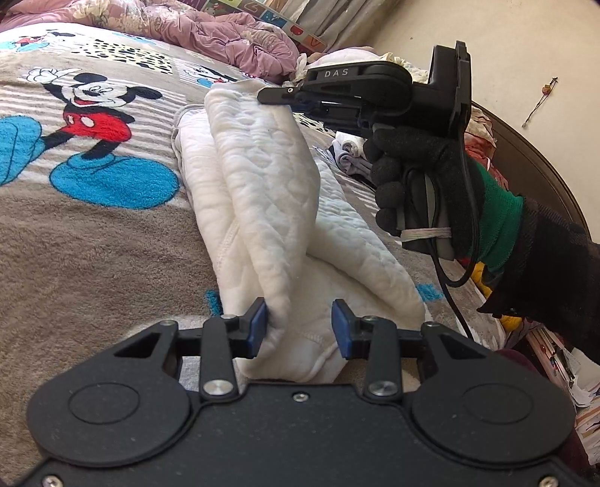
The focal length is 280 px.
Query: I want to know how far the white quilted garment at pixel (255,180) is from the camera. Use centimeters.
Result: 16.8
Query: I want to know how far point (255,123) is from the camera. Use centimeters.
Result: 21.0
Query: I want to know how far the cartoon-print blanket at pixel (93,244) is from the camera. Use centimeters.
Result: 13.2
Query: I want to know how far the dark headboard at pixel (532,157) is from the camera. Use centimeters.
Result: 88.0
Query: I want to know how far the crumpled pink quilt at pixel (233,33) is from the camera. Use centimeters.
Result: 113.7
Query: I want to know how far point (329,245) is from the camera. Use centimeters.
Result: 22.6
